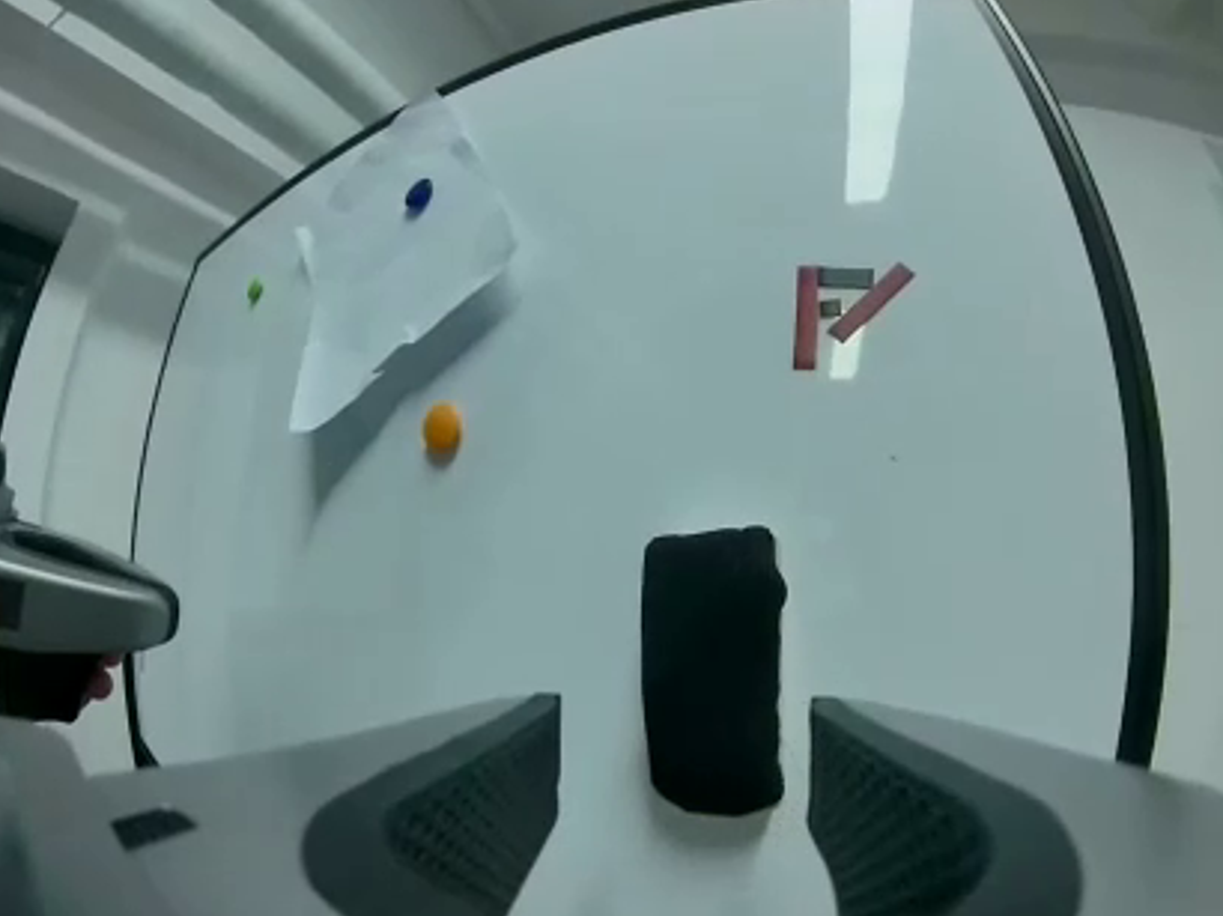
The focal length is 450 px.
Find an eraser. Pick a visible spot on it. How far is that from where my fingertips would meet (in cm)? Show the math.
Where the fingertips would meet: at (642, 682), depth ≈ 10.7 cm
Eraser: at (714, 672), depth ≈ 16.1 cm
Ahead = object depth - fingertip depth = 16.1 - 10.7 = 5.4 cm
Right of the fingertips ≈ 2.4 cm
Down from the fingertips ≈ 2.3 cm
Straight-line distance = √(ahead² + right² + down²) = √(5.4² + 2.4² + 2.3²) = 6.3 cm
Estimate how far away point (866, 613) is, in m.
0.177
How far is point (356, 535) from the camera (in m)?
0.276
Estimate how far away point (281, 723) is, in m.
0.282
